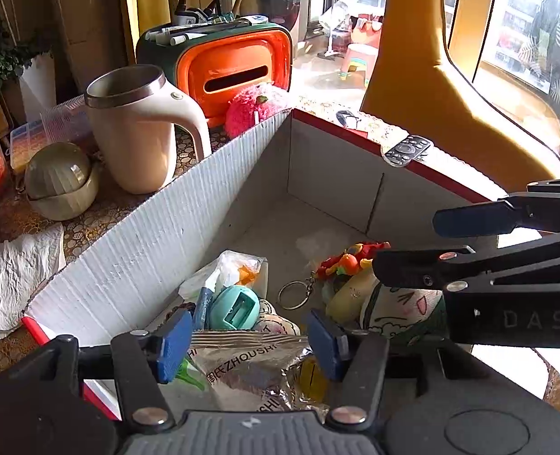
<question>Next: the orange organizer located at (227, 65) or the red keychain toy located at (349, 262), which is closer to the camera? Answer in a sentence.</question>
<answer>The red keychain toy is closest.</answer>
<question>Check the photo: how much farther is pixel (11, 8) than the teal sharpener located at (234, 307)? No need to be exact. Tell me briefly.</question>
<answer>Roughly 67 cm farther from the camera.</answer>
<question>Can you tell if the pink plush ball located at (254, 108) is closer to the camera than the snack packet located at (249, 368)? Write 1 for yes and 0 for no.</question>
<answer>0</answer>
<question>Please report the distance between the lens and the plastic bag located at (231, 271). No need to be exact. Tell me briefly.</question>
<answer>24 cm or so.</answer>
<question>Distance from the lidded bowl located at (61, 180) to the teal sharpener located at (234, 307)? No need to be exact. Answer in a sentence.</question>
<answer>That's roughly 23 cm.</answer>
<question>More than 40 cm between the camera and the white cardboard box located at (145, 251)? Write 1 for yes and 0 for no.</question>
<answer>0</answer>
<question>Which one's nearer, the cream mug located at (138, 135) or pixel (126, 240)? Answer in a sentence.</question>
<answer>Pixel (126, 240) is in front.</answer>
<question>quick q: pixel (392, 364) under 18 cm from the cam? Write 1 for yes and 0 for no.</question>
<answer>1</answer>
